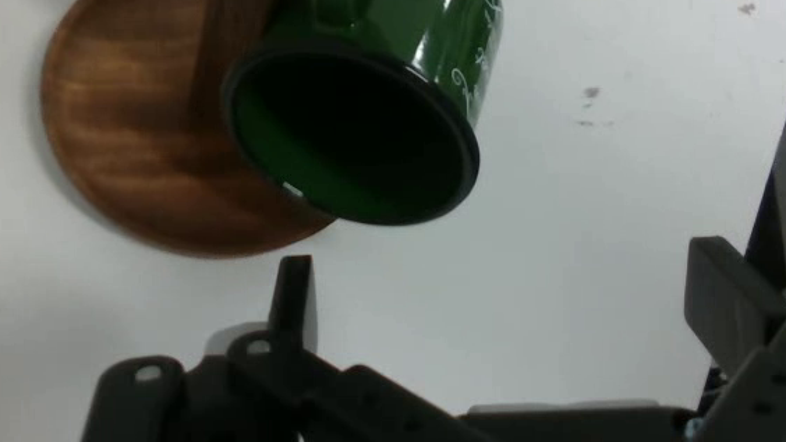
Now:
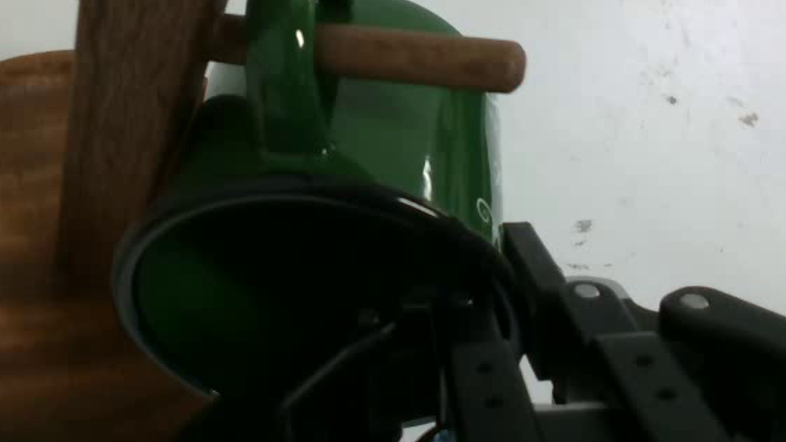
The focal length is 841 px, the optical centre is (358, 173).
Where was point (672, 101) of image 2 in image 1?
out of view
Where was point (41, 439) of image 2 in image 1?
[185, 220]
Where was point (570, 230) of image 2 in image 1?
[580, 95]
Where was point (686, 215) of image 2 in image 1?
[681, 86]
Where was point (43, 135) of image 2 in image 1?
[175, 14]
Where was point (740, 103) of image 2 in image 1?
out of view
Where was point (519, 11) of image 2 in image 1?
out of view
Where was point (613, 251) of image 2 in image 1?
[616, 113]
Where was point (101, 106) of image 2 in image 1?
out of view
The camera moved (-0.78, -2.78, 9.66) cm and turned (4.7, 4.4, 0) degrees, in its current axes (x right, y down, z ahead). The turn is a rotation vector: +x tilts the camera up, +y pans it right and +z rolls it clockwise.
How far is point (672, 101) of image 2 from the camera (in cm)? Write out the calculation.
Same point in image 1: out of view, so can't triangulate
Depth by eye ~ 41.9 cm
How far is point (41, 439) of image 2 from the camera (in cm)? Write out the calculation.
Same point in image 1: (185, 220)
Lens distortion: small
Without the rotation = (185, 220) rotated by (-4.7, -4.4, 0) degrees = (115, 291)
Parallax in y = 291 - 439 = -148 px
Pixels from centre = 291 - 173 = 118 px
Depth = (focal length * move down - pixels from centre * move ahead) / parallax = (841 * (-2.78) - 118 * 9.66) / (-148) = (-2337.98 - 1139.88) / (-148) = -3477.86 / (-148) = 23.5 cm
